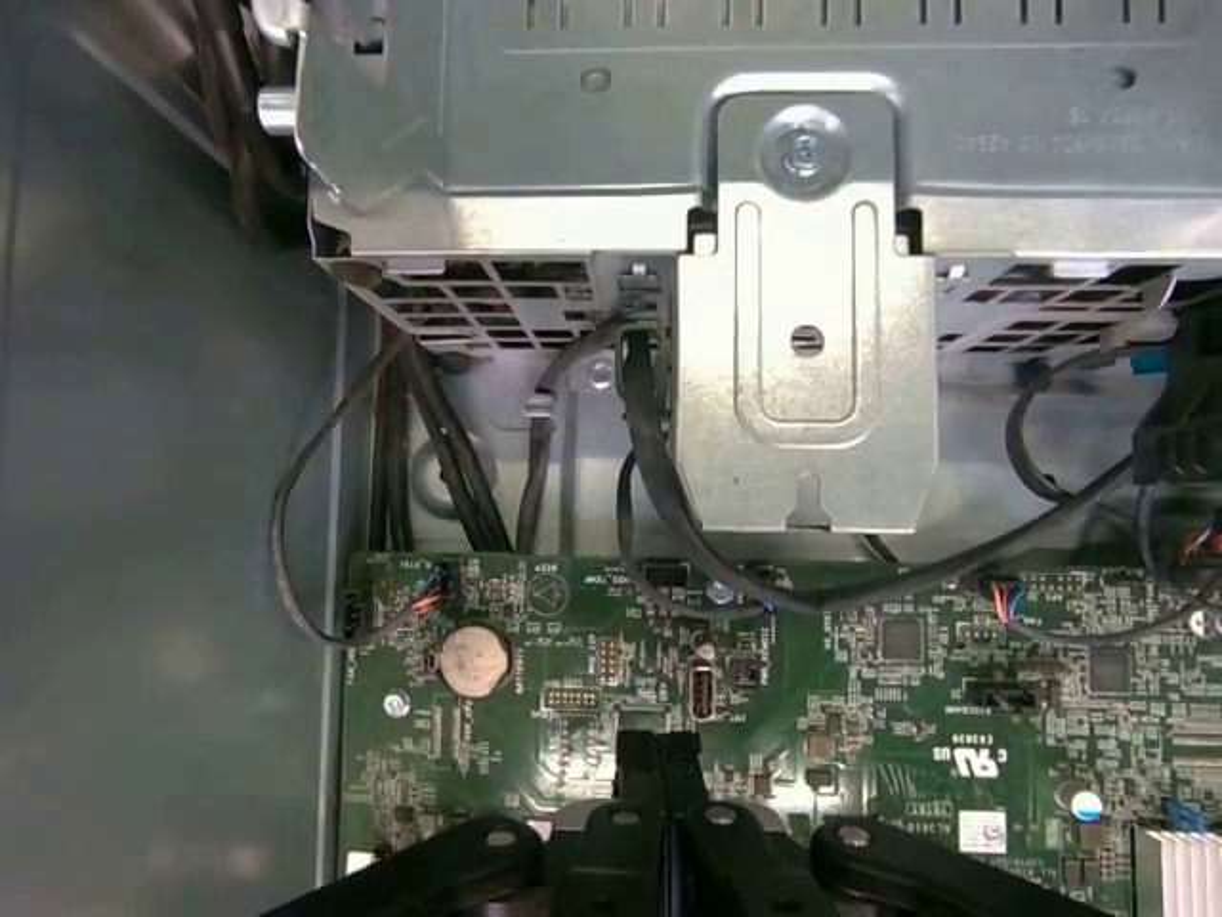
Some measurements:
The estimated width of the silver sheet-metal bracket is 2 inches.
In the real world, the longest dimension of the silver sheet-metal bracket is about 3 inches.
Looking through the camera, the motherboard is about 8 inches away.
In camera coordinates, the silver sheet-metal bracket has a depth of 6 inches.
